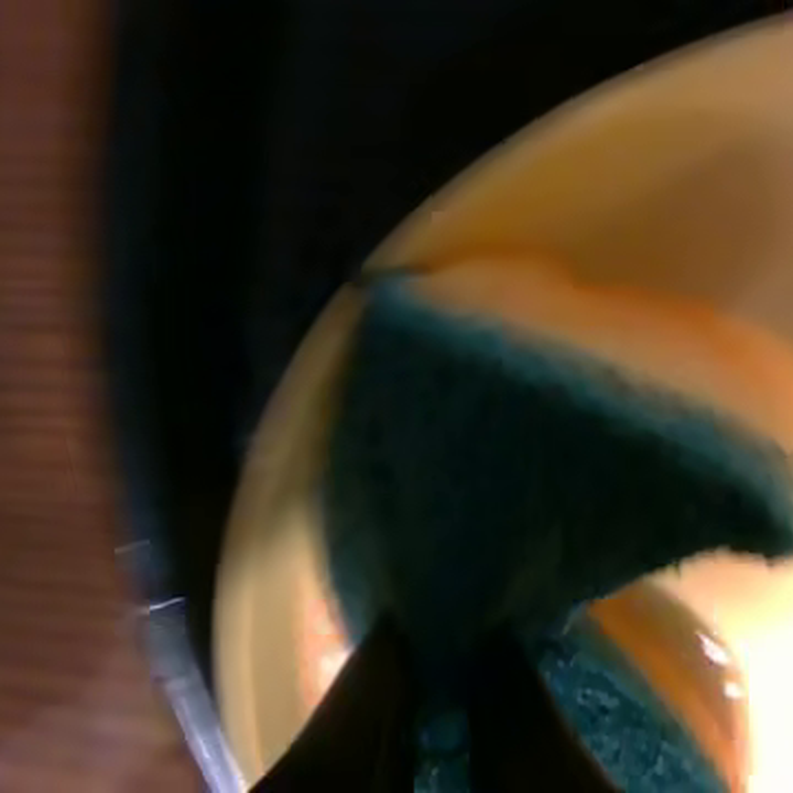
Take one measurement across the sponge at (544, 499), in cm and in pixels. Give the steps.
True size: about 7.1 cm
Edges: (330, 446), (781, 559)
Size in pixels = sqrt((781 - 330)^2 + (559 - 446)^2) = 465 px
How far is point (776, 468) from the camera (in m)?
0.11
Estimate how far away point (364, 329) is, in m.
0.10
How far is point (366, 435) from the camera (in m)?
0.10
